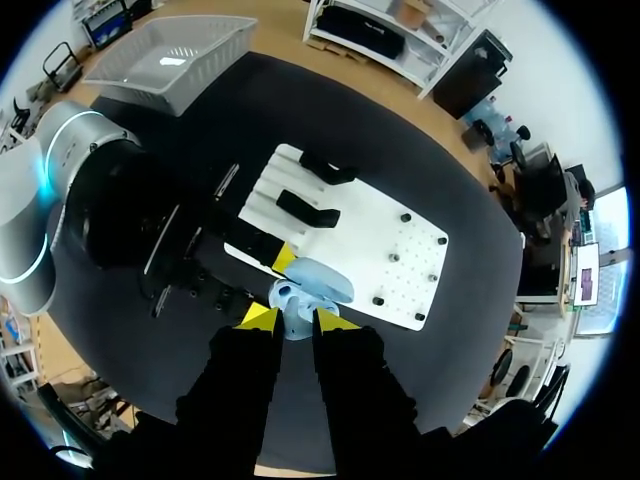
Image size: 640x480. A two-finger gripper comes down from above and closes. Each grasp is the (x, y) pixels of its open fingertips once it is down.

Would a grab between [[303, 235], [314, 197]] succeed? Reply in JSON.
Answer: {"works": true}

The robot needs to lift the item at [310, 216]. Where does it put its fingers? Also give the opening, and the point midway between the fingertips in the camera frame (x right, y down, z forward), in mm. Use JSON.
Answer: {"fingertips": [[297, 230], [311, 198]], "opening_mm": 43, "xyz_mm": [-2, -23, 245]}

